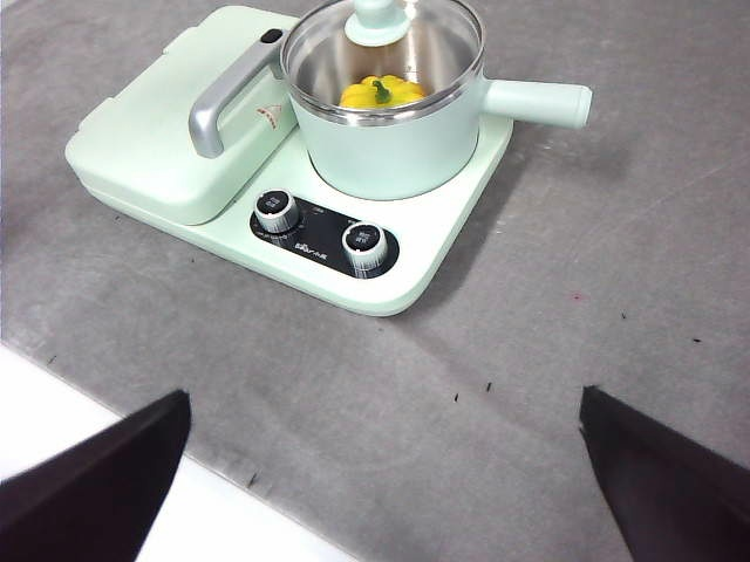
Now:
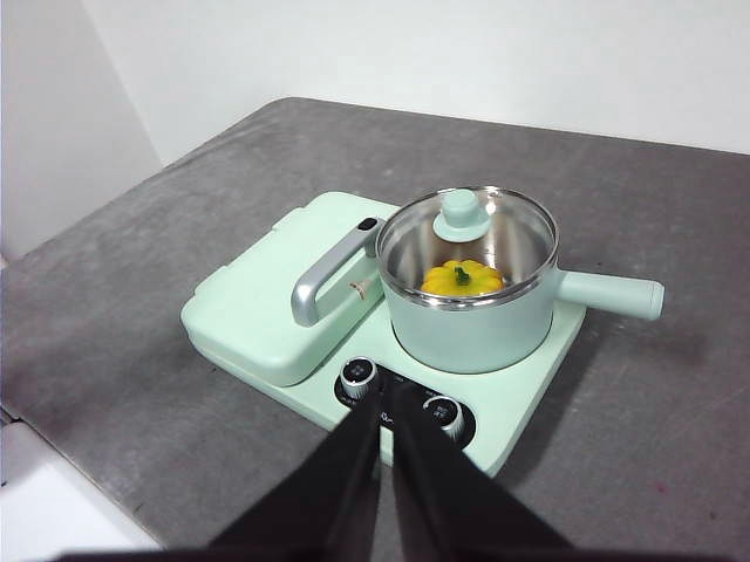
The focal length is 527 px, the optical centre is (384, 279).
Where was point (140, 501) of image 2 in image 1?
[53, 353]
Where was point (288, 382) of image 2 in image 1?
[199, 220]
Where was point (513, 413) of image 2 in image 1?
[437, 235]
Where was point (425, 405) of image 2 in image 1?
[347, 232]
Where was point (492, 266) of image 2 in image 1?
[414, 81]
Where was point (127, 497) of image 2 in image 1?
[38, 350]
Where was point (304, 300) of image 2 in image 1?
[204, 127]
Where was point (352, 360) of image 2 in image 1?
[265, 192]
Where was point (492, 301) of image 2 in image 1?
[414, 113]
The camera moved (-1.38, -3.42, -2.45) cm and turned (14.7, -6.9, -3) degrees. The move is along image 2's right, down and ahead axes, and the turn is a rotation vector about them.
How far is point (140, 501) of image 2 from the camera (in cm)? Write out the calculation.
Same point in image 1: (53, 353)
Lens distortion: small
Corrected for the turn = (53, 353) rotated by (-14.7, 6.9, 3) degrees = (111, 473)
Shift in x = 111 − 140 = -29 px
Pixels from centre = 111 − 384 = -273 px
Depth = (focal length × move right − pixels from centre × move ahead) ÷ shift = (527 × (-1.38) − (-273) × (-2.45)) ÷ (-29) = (-727.26 − 668.85) ÷ (-29) = -1396.11 ÷ (-29) = 48.1 cm
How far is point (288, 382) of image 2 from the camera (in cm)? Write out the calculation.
Same point in image 1: (199, 220)
Lens distortion: small
Corrected for the turn = (199, 220) rotated by (-14.7, 6.9, 3) degrees = (267, 348)
Shift in y = 348 − 382 = -34 px
Pixels from centre = 348 − 279 = 69 px
Depth = (focal length × move down − pixels from centre × move ahead) ÷ shift = (527 × (-3.42) − 69 × (-2.45)) ÷ (-34) = (-1802.34 − (-169.05)) ÷ (-34) = -1633.29 ÷ (-34) = 48.0 cm
